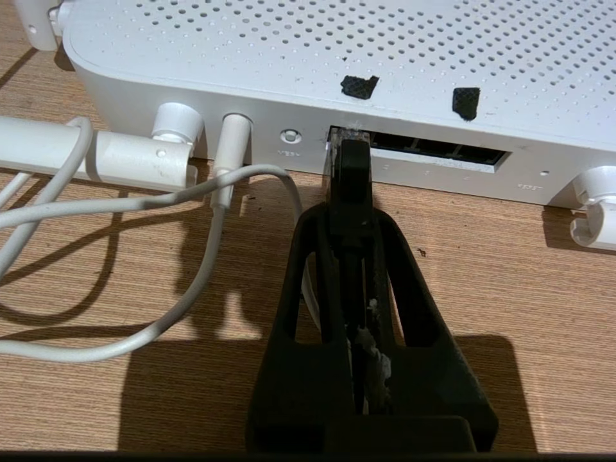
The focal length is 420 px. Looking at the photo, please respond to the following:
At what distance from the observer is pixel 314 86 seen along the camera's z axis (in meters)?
0.113

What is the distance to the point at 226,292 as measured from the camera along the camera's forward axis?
0.387 feet

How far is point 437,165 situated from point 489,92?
0.025 meters

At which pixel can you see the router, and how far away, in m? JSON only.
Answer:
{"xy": [385, 70], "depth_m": 0.118}

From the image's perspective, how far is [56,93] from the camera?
144 mm

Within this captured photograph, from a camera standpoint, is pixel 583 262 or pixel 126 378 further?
pixel 583 262

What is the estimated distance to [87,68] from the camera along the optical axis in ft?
0.359

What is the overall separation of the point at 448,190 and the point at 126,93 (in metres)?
0.102

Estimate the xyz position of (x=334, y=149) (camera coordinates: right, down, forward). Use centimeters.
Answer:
(0.7, -2.3, 11.8)

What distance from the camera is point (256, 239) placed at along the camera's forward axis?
0.413ft

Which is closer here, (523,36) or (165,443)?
(165,443)

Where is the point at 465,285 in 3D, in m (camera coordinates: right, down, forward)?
(0.048, 0.017, 0.127)

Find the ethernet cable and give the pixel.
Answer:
(333, 161)

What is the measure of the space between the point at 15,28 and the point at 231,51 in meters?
0.102

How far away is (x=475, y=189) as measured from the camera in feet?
0.452

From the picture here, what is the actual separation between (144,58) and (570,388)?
149mm

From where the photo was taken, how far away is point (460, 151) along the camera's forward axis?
127mm

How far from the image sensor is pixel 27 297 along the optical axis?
11.3 centimetres
